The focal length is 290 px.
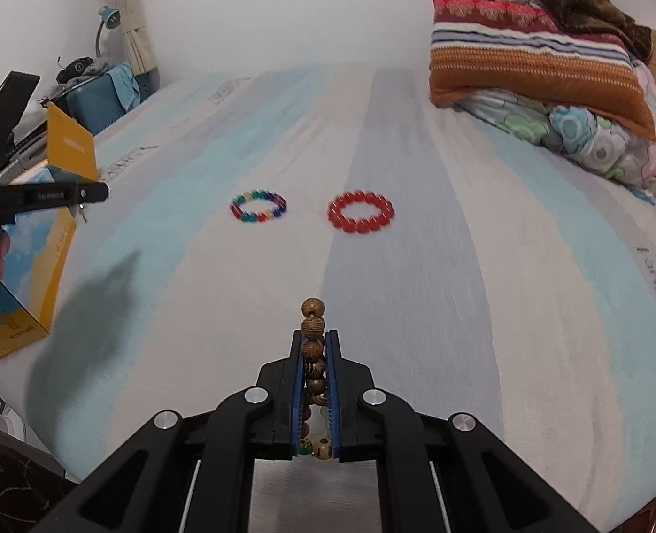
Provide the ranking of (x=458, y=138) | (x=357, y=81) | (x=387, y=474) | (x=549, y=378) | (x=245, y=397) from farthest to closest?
(x=357, y=81)
(x=458, y=138)
(x=549, y=378)
(x=245, y=397)
(x=387, y=474)

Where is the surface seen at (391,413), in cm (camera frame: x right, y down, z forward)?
(1.7, 3.8, 6.7)

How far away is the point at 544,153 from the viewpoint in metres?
0.523

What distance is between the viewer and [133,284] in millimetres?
252

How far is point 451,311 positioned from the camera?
224 millimetres

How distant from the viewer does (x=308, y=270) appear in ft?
0.854

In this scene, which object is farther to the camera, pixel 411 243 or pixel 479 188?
pixel 479 188

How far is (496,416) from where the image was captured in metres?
0.159

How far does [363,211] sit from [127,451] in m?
0.309

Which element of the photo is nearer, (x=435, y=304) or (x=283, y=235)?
(x=435, y=304)

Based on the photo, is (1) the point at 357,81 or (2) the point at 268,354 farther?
(1) the point at 357,81

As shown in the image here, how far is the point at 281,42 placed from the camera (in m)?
0.925

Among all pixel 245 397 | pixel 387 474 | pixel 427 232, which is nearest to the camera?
pixel 387 474

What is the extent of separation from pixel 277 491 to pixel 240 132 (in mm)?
631

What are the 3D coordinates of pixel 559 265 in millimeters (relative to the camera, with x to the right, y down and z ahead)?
(266, -2, 252)

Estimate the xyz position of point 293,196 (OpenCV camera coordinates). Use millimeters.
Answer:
(-42, -87, 350)

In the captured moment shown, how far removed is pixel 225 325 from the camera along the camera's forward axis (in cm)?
22.2

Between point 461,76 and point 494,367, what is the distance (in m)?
0.743

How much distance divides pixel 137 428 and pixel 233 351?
0.102m

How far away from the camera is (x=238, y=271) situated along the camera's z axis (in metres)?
0.262

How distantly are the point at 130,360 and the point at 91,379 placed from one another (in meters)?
0.050

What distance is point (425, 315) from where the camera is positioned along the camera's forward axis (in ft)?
0.730

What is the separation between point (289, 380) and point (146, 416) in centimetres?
16.9
